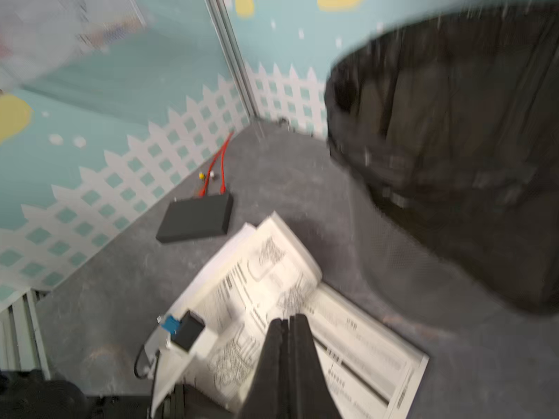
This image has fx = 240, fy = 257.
Find which of point <96, 175> and point <218, 373> lies farther from the camera.
point <96, 175>
Tell me if point <128, 304> is nearer to the camera than 800mm.
yes
In this image, which is closer: point <40, 251> or point <456, 150>?
point <456, 150>
What distance separates point <218, 373> from point <456, 150>?
445mm
What's the distance to point <108, 108> from the camera position?
535mm
If I'm looking through this camera, how far away is point <97, 285>?
515mm
Measure the straight-line distance from point <97, 285> to point <96, 175>.
236mm
Tell me how far it is between point <108, 108> and point <40, 251>.
335mm
